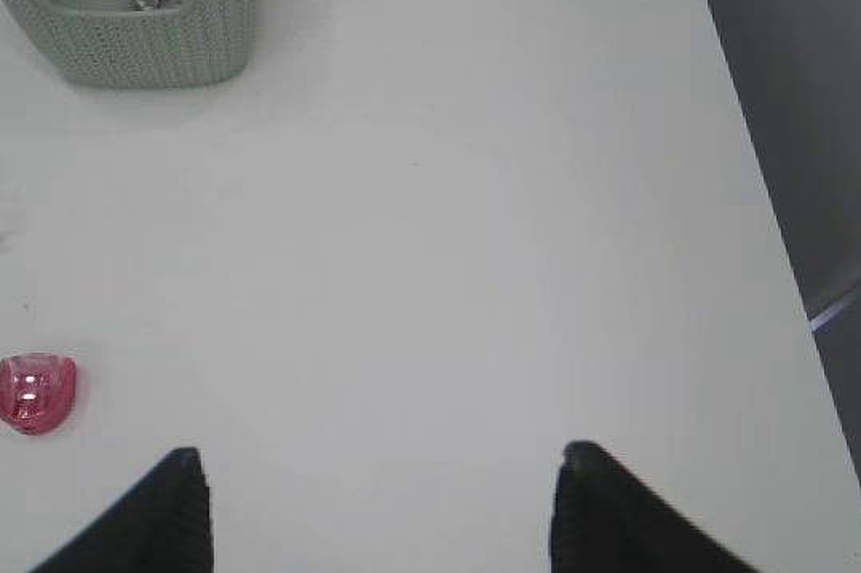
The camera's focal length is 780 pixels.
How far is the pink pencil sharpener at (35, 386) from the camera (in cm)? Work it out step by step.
Actual size ≈ 4.2 cm
Edge pixels: (35, 353), (35, 434)
Size in the image = 434 - 353 = 81 px
Depth = focal length * actual size / size in the image = 780 * 4.2 / 81 = 40.4 cm
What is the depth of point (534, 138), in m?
0.505
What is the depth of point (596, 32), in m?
0.546
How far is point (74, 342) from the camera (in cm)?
43.0
